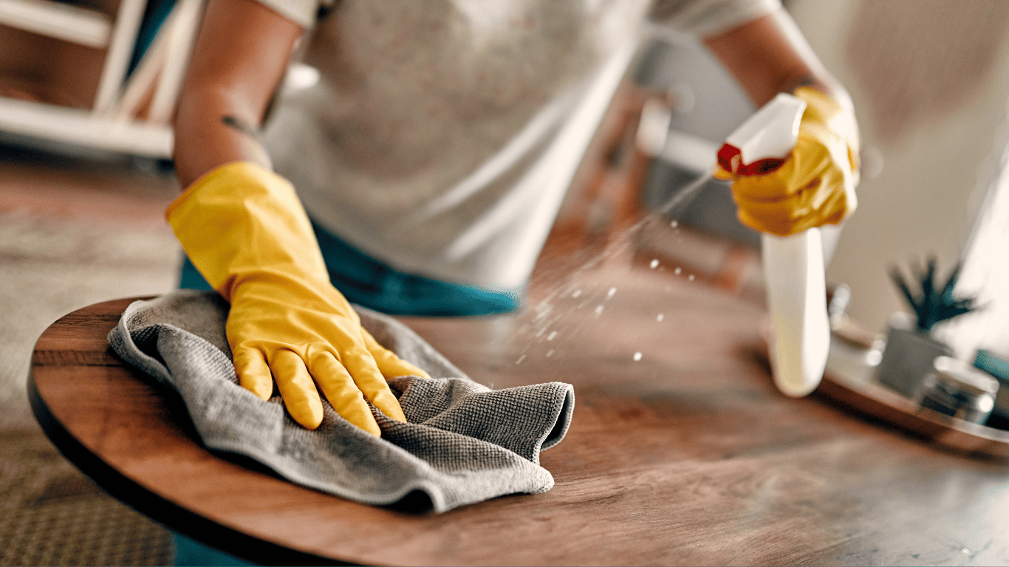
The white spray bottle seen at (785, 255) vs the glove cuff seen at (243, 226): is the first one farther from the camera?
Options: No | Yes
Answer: Yes
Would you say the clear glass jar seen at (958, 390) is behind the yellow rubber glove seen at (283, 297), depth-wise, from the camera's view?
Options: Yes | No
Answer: Yes
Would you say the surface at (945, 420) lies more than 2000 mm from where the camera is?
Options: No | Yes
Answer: No
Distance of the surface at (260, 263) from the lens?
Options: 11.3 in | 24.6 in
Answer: 24.6 in
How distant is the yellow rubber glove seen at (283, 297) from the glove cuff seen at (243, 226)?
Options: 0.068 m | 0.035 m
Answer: 0.068 m
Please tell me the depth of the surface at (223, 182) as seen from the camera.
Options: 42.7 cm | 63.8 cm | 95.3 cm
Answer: 63.8 cm
